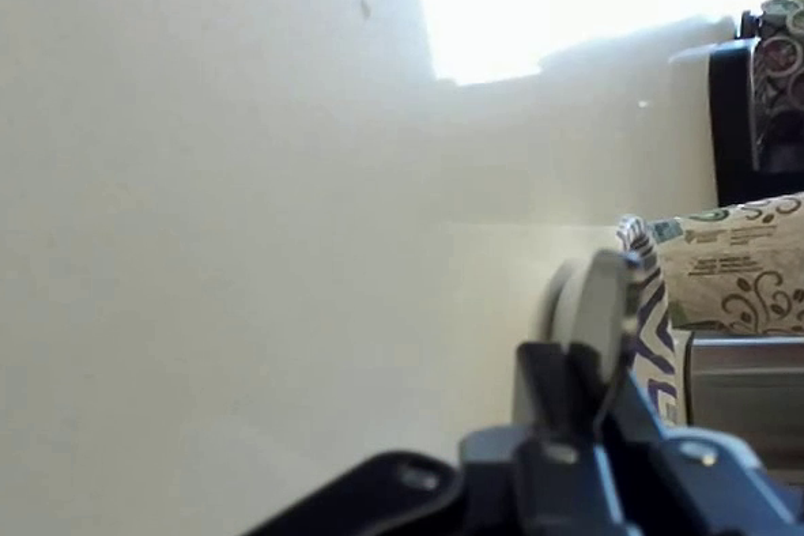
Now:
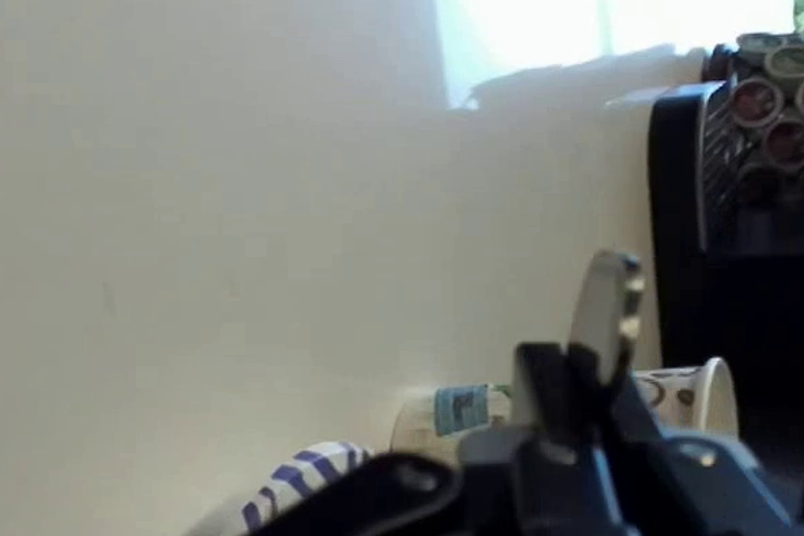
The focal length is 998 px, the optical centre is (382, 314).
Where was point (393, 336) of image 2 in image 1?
[613, 191]
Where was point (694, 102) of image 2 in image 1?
[744, 52]
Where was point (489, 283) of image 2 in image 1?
[644, 171]
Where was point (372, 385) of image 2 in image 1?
[607, 220]
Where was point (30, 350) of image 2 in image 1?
[516, 152]
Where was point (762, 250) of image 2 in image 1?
[802, 168]
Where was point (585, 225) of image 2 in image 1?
[682, 142]
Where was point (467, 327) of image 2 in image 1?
[638, 197]
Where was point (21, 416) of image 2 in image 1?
[516, 186]
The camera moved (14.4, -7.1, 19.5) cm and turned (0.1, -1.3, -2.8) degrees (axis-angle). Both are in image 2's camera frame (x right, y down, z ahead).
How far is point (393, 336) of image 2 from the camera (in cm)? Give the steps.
In image 1: (613, 191)
Lens distortion: small
Corrected for the turn = (613, 191) rotated by (-0.1, 1.3, 2.8) degrees = (643, 204)
Disparity in x = 643 - 393 = 250 px
Pixels from centre = 643 - 382 = 261 px
Depth = (focal length * move right - pixels from centre * move ahead) / disparity = (998 * 14.4 - 261 * 19.5) / 250 = (14371.2 - 5089.5) / 250 = 9281.7 / 250 = 37.1 cm
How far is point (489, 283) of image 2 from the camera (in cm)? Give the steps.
In image 1: (644, 171)
Lens distortion: small
Corrected for the turn = (644, 171) rotated by (-0.1, 1.3, 2.8) degrees = (675, 185)
Disparity in x = 675 - 489 = 186 px
Pixels from centre = 675 - 382 = 293 px
Depth = (focal length * move right - pixels from centre * move ahead) / disparity = (998 * 14.4 - 293 * 19.5) / 186 = (14371.2 - 5713.5) / 186 = 8657.7 / 186 = 46.5 cm
